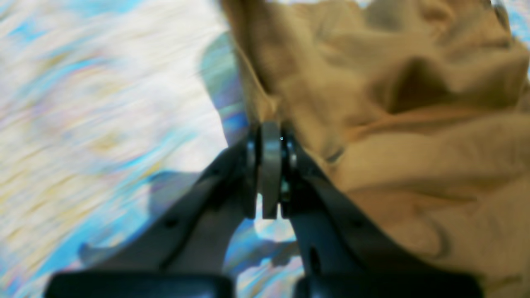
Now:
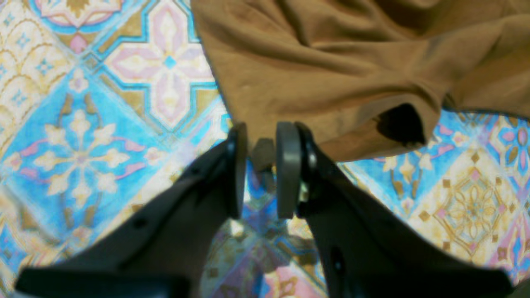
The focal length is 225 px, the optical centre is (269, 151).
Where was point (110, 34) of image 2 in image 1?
[130, 175]
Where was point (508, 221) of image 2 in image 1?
out of view
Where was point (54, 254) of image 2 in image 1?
out of view
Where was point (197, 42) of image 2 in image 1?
hidden
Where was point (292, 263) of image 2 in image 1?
out of view
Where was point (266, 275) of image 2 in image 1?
out of view
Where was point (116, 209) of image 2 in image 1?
out of view
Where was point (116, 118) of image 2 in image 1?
hidden
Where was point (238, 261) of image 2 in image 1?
out of view
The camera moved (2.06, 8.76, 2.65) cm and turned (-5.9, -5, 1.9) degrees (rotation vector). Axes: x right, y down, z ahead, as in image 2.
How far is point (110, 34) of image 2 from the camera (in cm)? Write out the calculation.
Match in image 1: (130, 175)
Lens distortion: small
Without the rotation = (130, 175) rotated by (5.9, 5, -1.9) degrees = (157, 155)
Disparity in y = 155 - 34 = 121 px
Pixels from centre = 155 - 151 = 4 px
Depth = (focal length · move down - pixels from centre · move ahead) / disparity = (225 · 8.76 - 4 · 2.65) / 121 = (1971 - 10.6) / 121 = 1960.4 / 121 = 16.2 cm
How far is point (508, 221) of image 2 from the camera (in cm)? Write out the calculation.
Match in image 1: out of view, so can't triangulate
Estimated depth ≈ 20.1 cm
